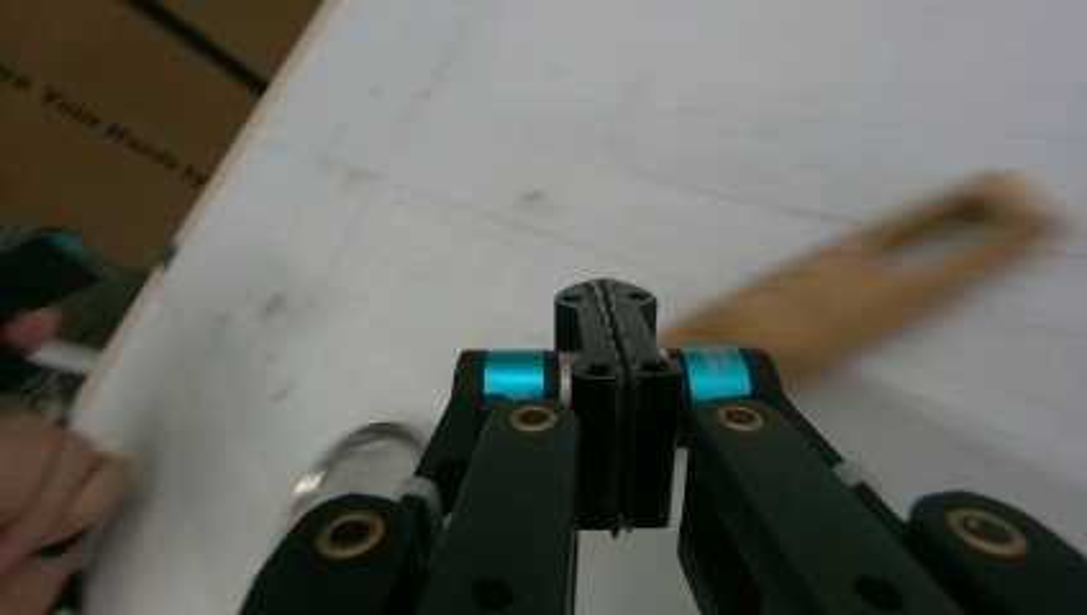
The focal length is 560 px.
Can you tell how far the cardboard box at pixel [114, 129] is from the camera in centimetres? 146.1 centimetres
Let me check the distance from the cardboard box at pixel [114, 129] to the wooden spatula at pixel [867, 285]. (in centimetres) 186.2 centimetres
